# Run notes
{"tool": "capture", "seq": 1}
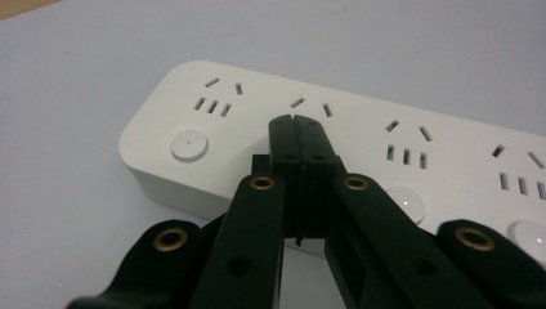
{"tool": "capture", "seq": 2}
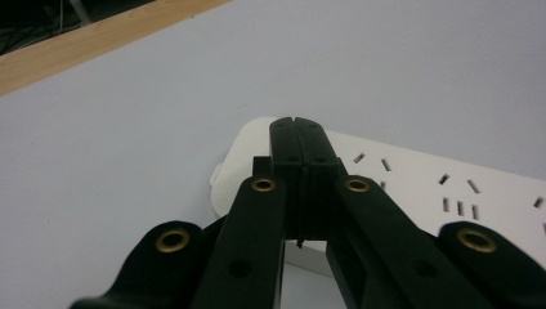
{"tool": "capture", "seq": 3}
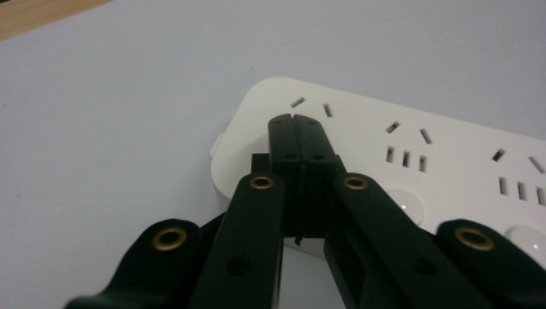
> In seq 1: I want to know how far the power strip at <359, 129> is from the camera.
about 11.9 centimetres
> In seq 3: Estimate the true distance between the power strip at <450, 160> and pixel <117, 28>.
about 23.1 centimetres
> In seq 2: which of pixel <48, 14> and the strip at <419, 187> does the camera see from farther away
pixel <48, 14>
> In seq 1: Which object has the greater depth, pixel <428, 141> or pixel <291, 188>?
pixel <428, 141>
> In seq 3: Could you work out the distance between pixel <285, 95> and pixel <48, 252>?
about 12.5 centimetres
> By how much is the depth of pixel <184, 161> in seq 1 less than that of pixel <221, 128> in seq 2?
8.9 centimetres
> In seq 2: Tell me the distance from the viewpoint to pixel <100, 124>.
about 20.2 centimetres
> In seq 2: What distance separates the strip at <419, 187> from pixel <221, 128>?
about 13.0 centimetres
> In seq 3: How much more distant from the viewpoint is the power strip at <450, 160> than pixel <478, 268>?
about 5.8 centimetres
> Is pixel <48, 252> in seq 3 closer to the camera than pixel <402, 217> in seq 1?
no
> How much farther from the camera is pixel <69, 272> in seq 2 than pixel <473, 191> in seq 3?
3.9 centimetres
